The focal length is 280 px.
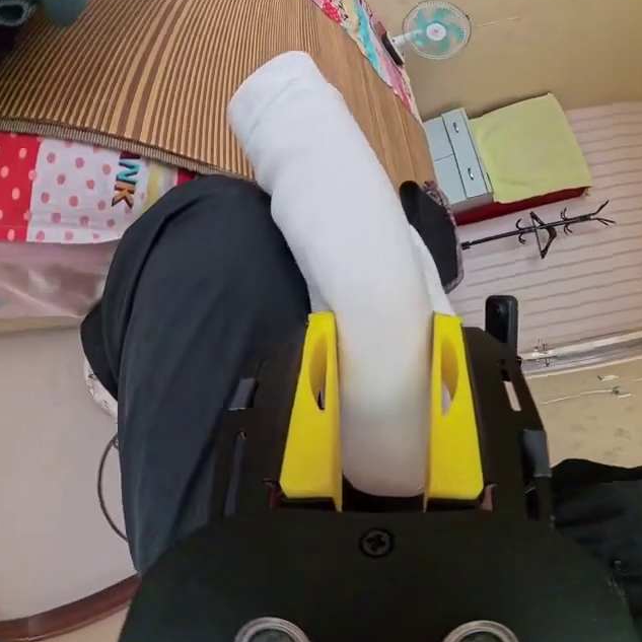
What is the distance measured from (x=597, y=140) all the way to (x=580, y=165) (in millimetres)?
664

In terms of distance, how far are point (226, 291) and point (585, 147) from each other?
12.162 feet

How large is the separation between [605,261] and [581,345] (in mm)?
1153

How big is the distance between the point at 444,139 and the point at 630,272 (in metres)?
2.446

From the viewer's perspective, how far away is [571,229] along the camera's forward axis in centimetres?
210.7

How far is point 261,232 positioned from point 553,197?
10.247 feet

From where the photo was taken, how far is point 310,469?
69 millimetres

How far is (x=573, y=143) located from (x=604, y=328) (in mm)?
1974

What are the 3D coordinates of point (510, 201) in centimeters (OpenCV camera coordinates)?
(177.4, -119.0, 220.6)

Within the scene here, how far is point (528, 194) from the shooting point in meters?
2.082

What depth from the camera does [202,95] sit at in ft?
1.088

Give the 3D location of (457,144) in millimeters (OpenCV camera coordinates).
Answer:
(1261, -1776, 2290)

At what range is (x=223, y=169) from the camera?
356 millimetres

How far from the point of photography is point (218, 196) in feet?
0.886

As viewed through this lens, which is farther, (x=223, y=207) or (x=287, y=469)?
(x=223, y=207)

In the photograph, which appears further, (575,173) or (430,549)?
(575,173)

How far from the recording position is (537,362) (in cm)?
191.6

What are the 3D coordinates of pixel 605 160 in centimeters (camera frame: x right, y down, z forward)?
(287.5, -177.4, 169.8)

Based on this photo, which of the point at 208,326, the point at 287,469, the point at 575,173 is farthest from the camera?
the point at 575,173

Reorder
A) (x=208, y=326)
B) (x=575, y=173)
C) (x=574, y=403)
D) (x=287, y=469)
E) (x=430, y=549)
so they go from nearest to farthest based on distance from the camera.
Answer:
(x=430, y=549) < (x=287, y=469) < (x=208, y=326) < (x=574, y=403) < (x=575, y=173)

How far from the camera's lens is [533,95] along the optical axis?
5.909 feet

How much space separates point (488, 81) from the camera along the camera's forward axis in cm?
179.2
